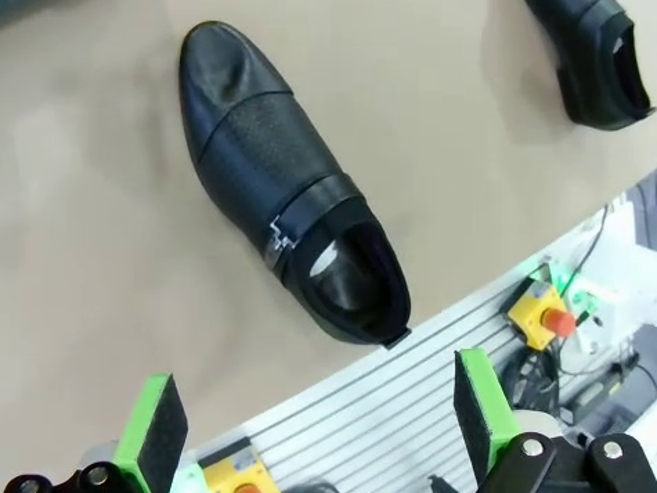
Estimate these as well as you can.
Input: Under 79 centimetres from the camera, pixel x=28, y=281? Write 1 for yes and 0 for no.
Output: 1
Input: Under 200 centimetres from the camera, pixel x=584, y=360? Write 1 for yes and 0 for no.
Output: 1
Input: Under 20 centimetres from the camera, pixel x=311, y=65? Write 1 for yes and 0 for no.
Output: 0
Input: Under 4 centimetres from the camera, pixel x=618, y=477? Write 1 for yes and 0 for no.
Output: 0
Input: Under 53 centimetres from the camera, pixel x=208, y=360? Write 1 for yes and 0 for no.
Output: 1
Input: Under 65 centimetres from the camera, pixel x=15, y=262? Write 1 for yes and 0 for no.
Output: 1
